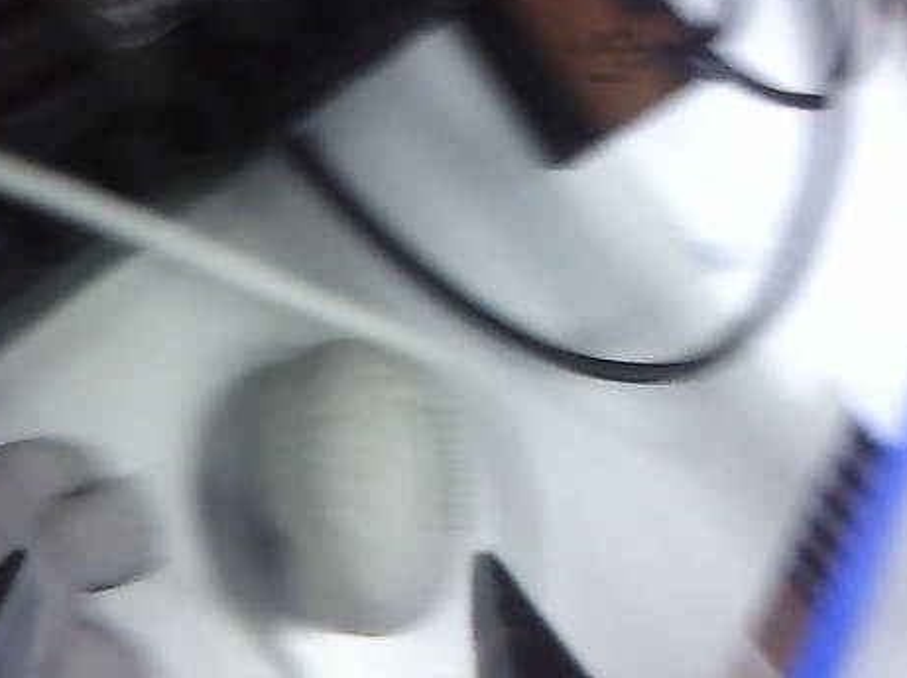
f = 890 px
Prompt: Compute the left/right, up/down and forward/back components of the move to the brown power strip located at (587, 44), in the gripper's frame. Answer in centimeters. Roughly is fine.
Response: right: 10, down: 3, forward: 26

